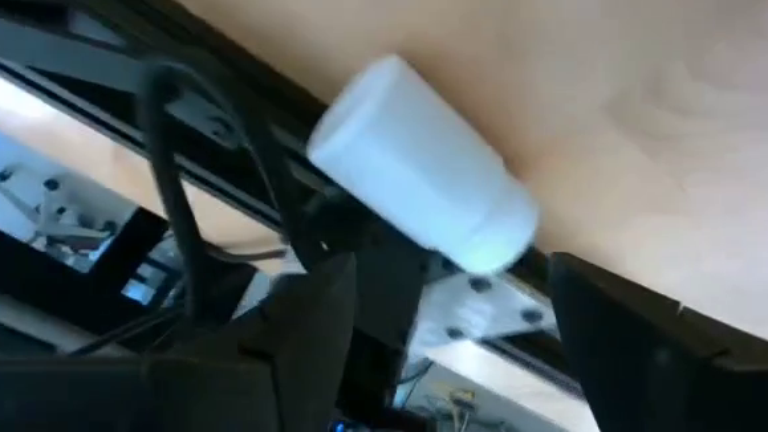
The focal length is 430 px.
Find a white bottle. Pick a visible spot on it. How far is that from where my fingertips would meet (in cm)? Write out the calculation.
Where the fingertips would meet: pixel (451, 268), depth ≈ 10.9 cm
White bottle: pixel (421, 183), depth ≈ 12.5 cm
Forward = object depth − fingertip depth = 12.5 − 10.9 = 1.6 cm
Right of the fingertips ≈ -0.7 cm
Down from the fingertips ≈ -2.2 cm
Total distance = √(forward² + right² + down²) = √(1.6² + (-0.7)² + (-2.2)²) = 2.8 cm
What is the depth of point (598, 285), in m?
0.08
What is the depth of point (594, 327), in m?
0.08
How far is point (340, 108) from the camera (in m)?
0.13
